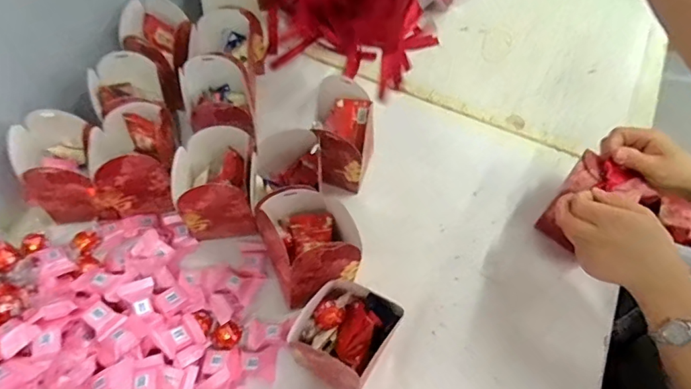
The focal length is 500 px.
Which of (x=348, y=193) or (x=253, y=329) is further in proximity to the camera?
(x=348, y=193)

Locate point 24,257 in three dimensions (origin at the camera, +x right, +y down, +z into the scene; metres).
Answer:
(-0.370, 0.072, 0.579)

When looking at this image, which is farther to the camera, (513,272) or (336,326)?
(513,272)

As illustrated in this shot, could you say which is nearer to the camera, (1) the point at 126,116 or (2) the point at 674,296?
(2) the point at 674,296

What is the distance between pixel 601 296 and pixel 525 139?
234 millimetres

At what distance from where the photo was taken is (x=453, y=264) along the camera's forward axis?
610mm

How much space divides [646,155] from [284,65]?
498mm

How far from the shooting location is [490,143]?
693 mm

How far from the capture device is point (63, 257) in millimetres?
555

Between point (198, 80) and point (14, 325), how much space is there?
0.346 m

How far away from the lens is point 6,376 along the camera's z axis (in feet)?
1.460

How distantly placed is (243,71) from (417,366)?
0.405 meters

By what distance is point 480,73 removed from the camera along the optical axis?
2.531 ft

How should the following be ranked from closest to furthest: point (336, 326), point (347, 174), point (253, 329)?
point (336, 326) → point (253, 329) → point (347, 174)

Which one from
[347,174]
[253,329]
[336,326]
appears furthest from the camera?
[347,174]

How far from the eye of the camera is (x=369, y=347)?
47.9cm

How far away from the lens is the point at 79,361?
1.523 feet

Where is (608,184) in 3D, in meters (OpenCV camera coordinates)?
(0.295, -0.011, 0.563)

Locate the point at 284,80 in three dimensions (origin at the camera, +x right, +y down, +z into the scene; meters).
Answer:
(-0.090, -0.167, 0.735)

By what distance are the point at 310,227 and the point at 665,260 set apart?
0.360m

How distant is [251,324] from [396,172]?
0.272m

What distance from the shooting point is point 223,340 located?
0.538 meters

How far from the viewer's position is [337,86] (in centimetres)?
60.4
